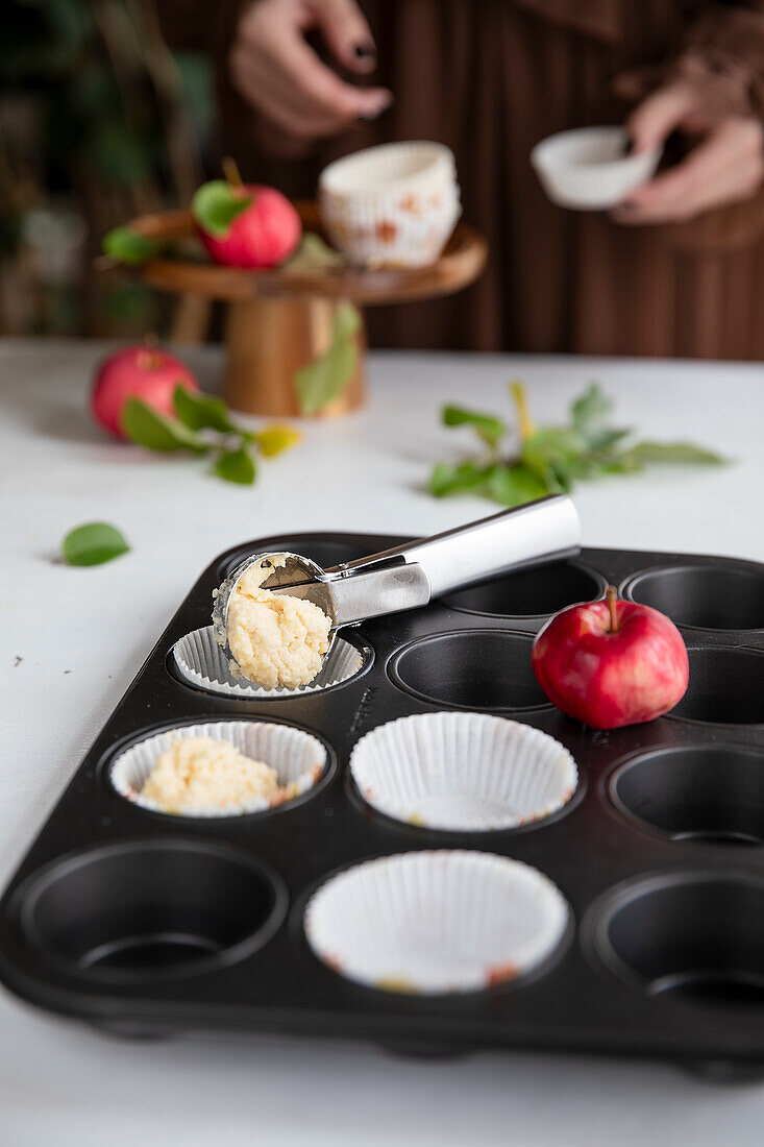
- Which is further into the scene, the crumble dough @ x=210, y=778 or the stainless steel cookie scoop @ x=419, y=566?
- the stainless steel cookie scoop
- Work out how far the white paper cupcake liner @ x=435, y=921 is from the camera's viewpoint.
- 21.5 in
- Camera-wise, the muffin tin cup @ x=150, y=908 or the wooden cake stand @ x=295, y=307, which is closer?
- the muffin tin cup
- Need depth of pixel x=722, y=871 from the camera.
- 21.5 in
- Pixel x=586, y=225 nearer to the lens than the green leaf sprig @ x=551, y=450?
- no
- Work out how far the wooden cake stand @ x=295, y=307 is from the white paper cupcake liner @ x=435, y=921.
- 19.8 in
